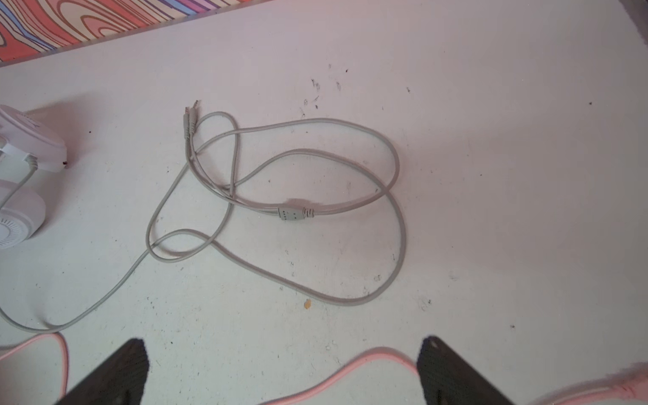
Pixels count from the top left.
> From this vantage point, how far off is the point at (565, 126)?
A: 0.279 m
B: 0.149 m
A
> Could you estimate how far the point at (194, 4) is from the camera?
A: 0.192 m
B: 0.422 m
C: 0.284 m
B
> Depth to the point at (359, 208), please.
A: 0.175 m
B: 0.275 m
B
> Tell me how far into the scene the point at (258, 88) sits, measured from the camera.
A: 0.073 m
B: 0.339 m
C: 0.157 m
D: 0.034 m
B
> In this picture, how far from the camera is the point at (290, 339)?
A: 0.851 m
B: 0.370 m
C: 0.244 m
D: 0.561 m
C
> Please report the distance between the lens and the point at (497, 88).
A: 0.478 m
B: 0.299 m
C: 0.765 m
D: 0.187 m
B
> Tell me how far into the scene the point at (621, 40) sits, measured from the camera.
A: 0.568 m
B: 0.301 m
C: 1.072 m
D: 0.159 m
B
